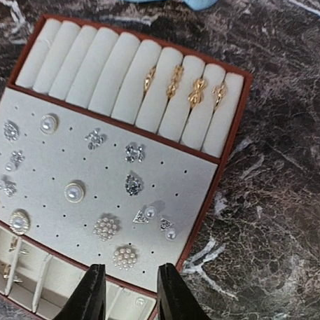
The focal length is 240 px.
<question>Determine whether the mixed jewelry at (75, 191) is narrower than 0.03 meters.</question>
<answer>yes</answer>
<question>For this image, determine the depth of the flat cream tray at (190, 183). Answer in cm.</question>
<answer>13 centimeters</answer>
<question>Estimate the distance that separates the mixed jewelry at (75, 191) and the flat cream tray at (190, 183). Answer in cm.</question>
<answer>7 centimeters</answer>
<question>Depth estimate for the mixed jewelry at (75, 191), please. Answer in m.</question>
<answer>0.14 meters</answer>
